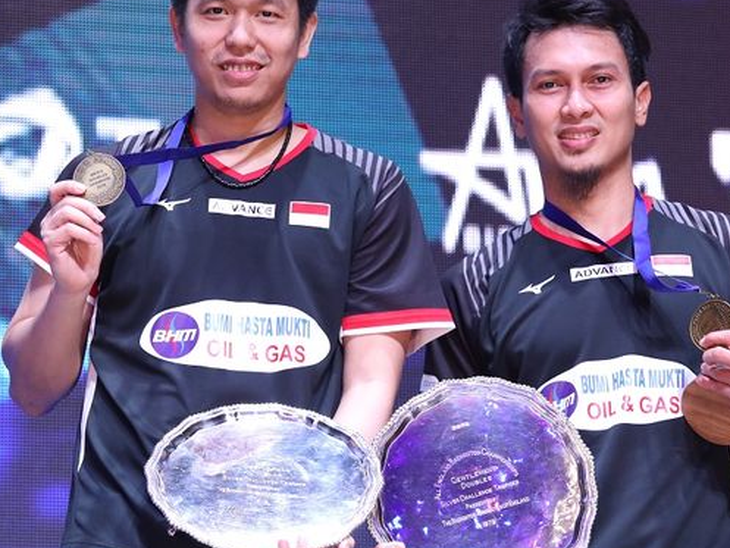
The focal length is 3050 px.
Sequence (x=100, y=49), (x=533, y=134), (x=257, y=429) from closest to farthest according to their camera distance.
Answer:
(x=257, y=429)
(x=533, y=134)
(x=100, y=49)

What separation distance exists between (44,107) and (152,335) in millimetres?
2500

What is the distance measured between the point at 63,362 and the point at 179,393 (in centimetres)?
21

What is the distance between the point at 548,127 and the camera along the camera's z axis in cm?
516

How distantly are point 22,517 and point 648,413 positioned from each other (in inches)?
85.6

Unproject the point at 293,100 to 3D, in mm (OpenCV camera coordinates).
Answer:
(-169, -406, 7150)

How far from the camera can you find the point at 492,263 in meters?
5.29

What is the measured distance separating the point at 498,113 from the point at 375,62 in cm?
32

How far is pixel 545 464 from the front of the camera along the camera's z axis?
4.61 meters

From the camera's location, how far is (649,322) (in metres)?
5.02

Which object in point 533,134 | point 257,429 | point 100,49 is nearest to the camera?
point 257,429

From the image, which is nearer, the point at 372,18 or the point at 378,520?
the point at 378,520

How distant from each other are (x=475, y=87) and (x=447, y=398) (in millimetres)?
2733

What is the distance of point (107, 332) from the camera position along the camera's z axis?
4586 mm

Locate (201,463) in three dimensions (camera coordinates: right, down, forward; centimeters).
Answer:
(-23, 27, 427)

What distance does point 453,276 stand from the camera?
210 inches

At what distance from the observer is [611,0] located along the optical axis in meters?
5.39

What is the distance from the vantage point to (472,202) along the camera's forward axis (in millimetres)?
7185

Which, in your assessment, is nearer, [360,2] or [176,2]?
[176,2]

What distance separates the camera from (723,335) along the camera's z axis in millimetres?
4505

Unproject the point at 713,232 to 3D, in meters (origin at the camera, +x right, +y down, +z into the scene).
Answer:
(0.60, -0.07, 5.23)

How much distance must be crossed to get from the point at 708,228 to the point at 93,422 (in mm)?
1266
